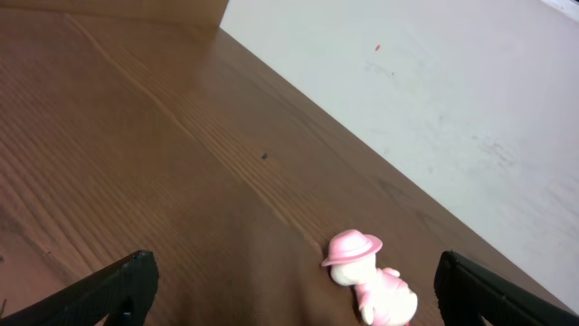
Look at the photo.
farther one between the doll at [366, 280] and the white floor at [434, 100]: the white floor
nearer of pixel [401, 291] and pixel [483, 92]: pixel [401, 291]
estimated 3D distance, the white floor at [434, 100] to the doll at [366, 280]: 39.5 cm
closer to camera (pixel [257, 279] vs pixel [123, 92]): pixel [257, 279]
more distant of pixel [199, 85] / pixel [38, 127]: pixel [199, 85]
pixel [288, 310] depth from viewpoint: 26.7 cm
